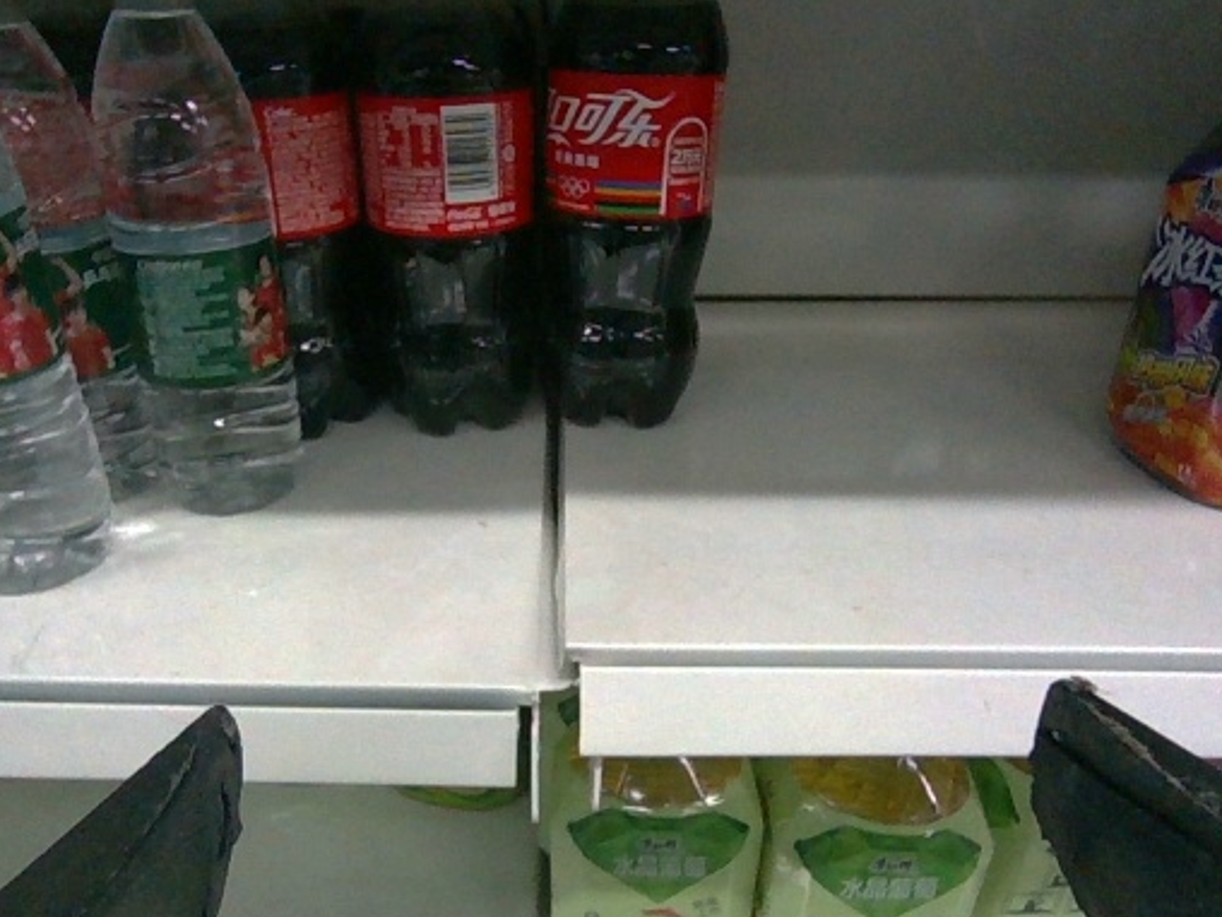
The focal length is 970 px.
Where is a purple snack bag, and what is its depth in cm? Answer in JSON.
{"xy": [1213, 323], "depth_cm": 37.6}
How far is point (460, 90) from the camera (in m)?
0.395
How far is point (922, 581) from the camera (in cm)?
35.6
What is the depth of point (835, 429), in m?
0.473
